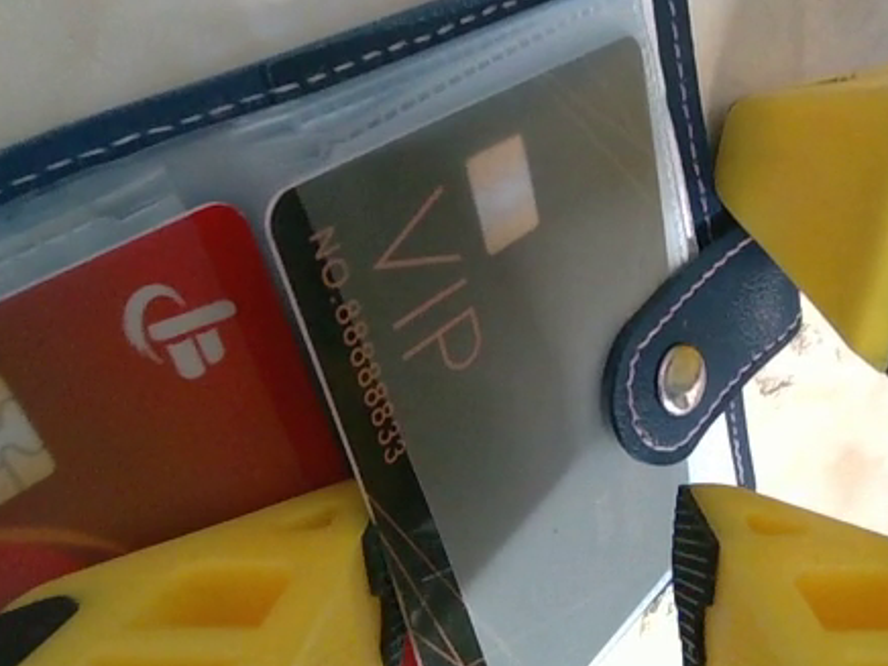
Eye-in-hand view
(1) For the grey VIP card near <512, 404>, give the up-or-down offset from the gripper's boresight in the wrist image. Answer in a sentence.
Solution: Aligning the fingers with the grey VIP card near <512, 404>, as seen in the wrist camera, takes a vertical move of 0.008 m up.
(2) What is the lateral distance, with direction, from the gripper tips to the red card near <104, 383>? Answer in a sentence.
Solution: The arm's lateral step to align the jaws with the red card near <104, 383> is 0.041 m to the left.
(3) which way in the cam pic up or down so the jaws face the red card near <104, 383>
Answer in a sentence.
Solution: To aim directly at the red card near <104, 383>, the end effector must shift, in its own camera frame, up.
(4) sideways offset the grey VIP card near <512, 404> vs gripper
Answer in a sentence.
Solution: Taken left-right from the claw, the grey VIP card near <512, 404> is located 0.004 m to the left.
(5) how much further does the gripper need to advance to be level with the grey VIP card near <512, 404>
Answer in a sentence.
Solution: Counting only the direction the gripper points, the grey VIP card near <512, 404> is ahead of the jaw tips by 0.012 m.
